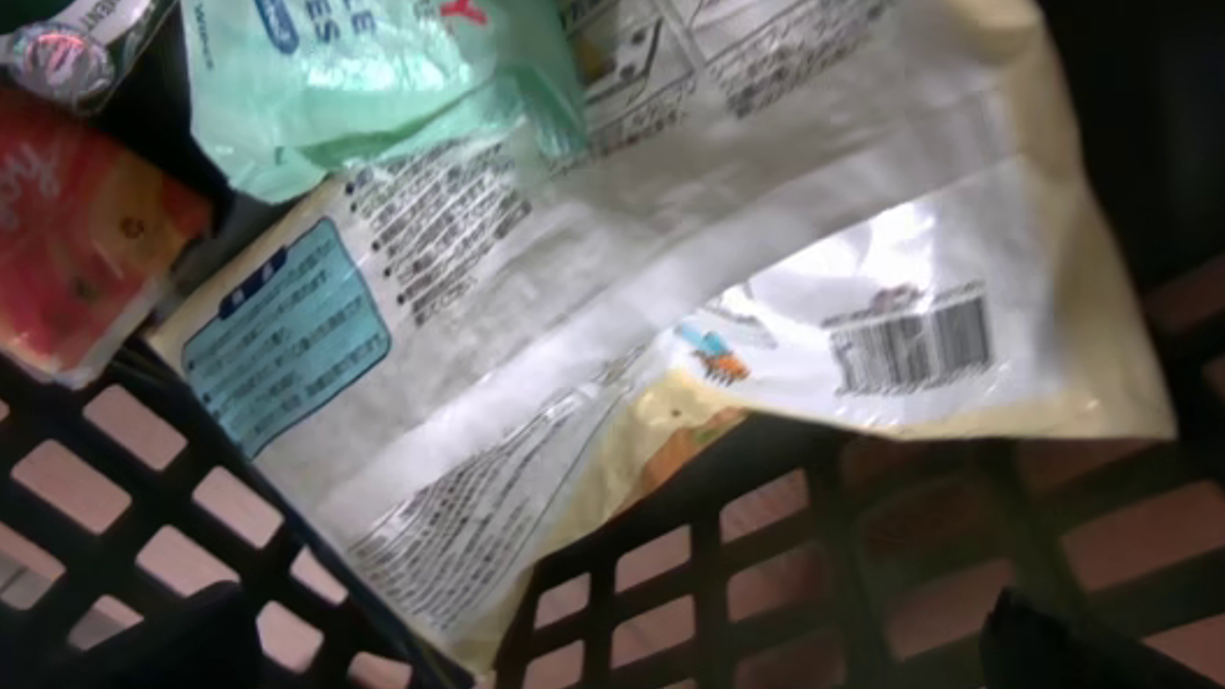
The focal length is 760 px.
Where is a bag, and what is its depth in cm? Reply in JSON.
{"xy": [379, 49], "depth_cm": 11.4}
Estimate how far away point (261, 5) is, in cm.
11.4
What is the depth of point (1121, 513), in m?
0.13
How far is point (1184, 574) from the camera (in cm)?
12.0
